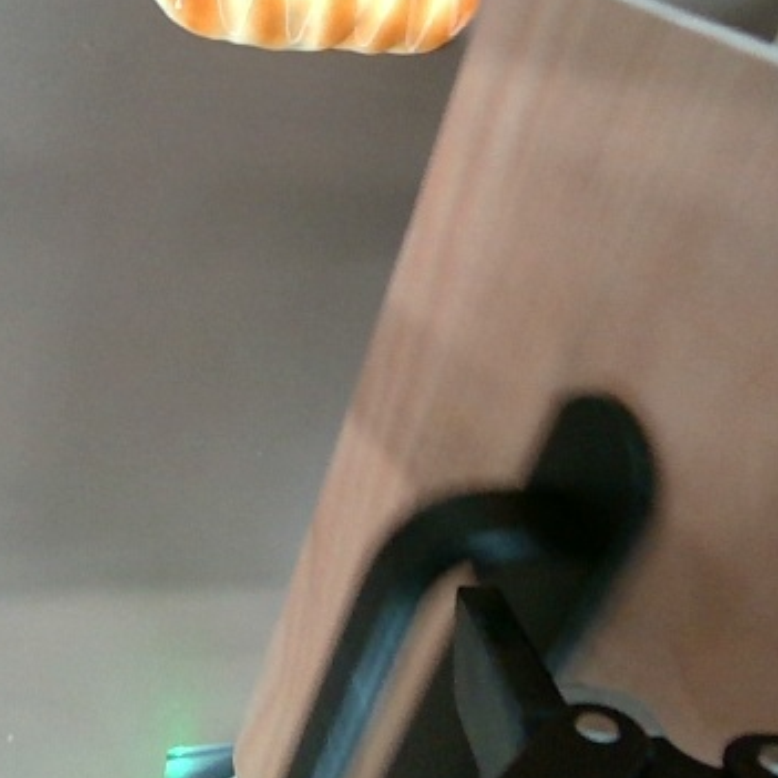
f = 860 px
Judging by eye, the handle at (544, 519) is 163 mm from the camera.
In the end effector frame, the vertical misalignment between the approach axis and the handle at (544, 519) is 8 mm up.
